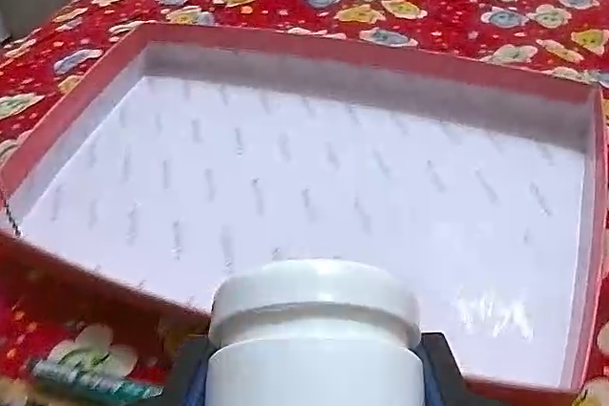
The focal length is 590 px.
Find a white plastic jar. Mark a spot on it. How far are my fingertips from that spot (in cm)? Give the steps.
Where the fingertips would meet: pixel (323, 362), depth: about 12.9 cm
White plastic jar: pixel (315, 374), depth: about 9.2 cm
Forward = object depth - fingertip depth = 9.2 - 12.9 = -3.7 cm
Right of the fingertips: about -0.2 cm
Down from the fingertips: about -0.8 cm
Straight-line distance = sqrt(forward^2 + right^2 + down^2) = sqrt((-3.7)^2 + (-0.2)^2 + (-0.8)^2) = 3.8 cm
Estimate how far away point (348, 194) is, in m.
0.286
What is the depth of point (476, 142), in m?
0.302
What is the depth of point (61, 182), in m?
0.311
